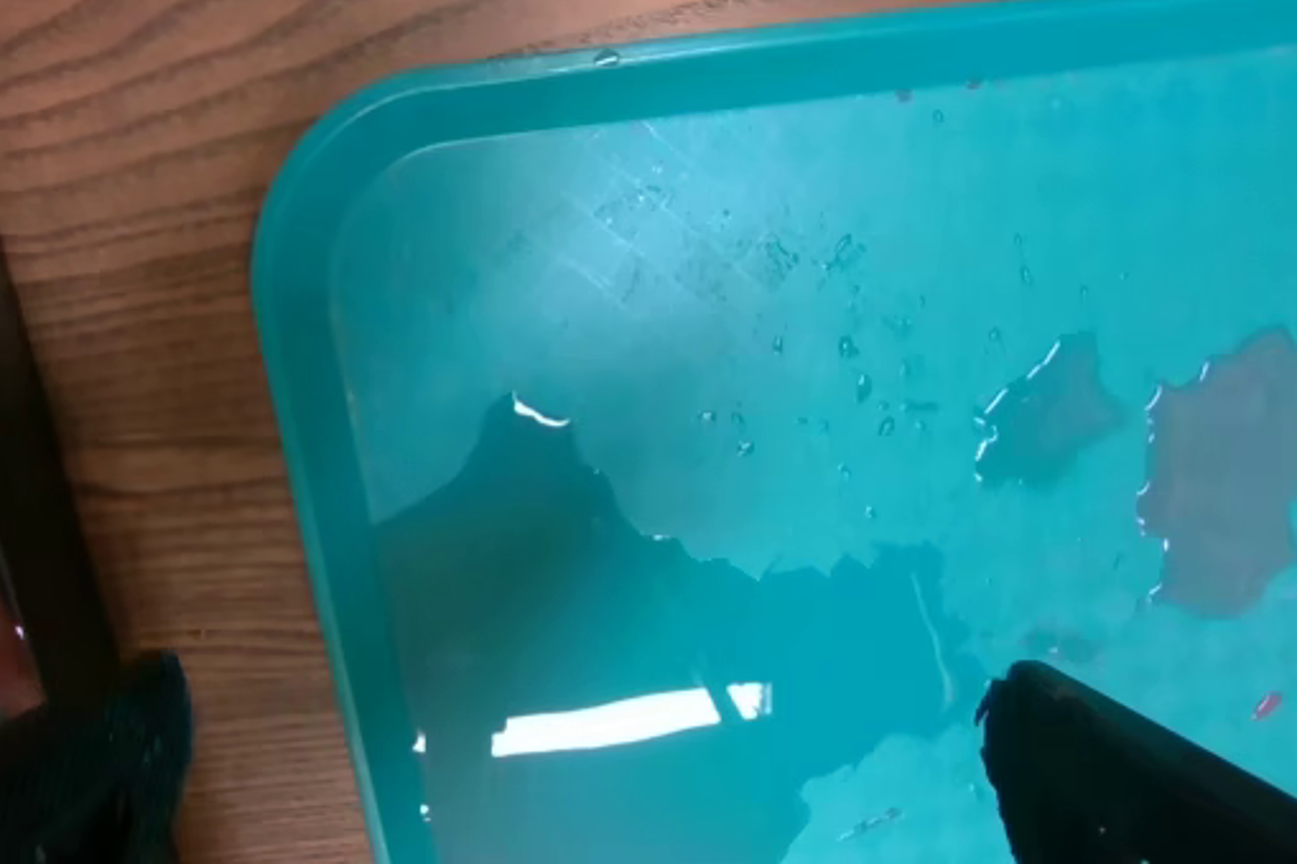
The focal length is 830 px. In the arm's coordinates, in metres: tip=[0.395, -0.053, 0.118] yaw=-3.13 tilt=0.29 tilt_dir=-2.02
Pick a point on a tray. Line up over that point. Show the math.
Tray: pixel (829, 342)
Spot straight below the gripper: (526, 442)
Error right in the image: about 0.081 m
Error up in the image: about 0.025 m
Image right, in the arm's axes = (cos(yaw), sin(yaw)) = (cos(-3.13), sin(-3.13)) = (-1.000, -0.012)
Image up, in the arm's axes = (-sin(yaw), cos(yaw)) = (0.012, -1.000)
Move = error right * image right + error up * image up = 0.081 * (-1.000, -0.012) + 0.025 * (0.012, -1.000) = (-0.081, -0.026) m
Goal = tip + move = (0.395, -0.053) + (-0.081, -0.026) = (0.314, -0.079) m
Length of the move = sqrt((-0.081)^2 + (-0.026)^2) = 0.085 m
Lined up before moving (within 0.02 m)? 0.085 >= 0.02, so no
